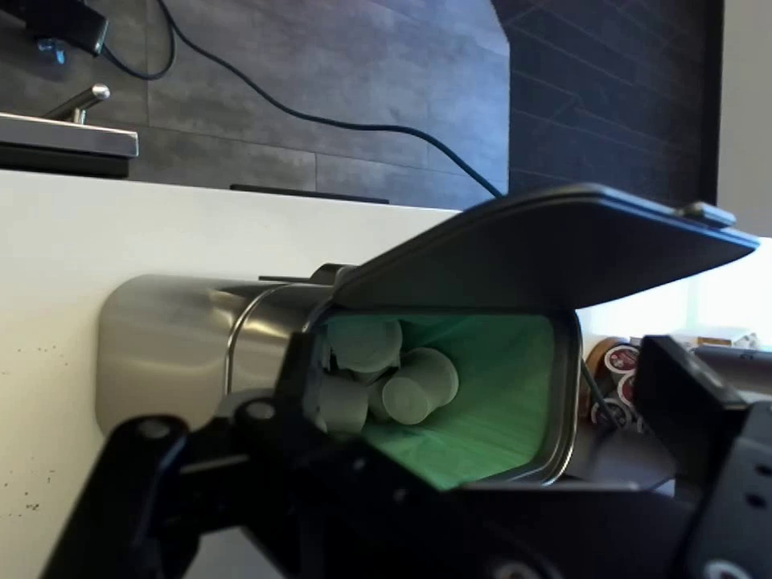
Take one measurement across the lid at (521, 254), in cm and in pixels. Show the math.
Actual size ≈ 16.2 cm
Endpoints: (335, 285), (720, 223)
Apparent size = sqrt((720 - 335)^2 + (285 - 223)^2) = 390 px
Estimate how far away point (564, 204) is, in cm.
17.0
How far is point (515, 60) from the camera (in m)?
2.25
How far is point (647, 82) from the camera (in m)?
3.08
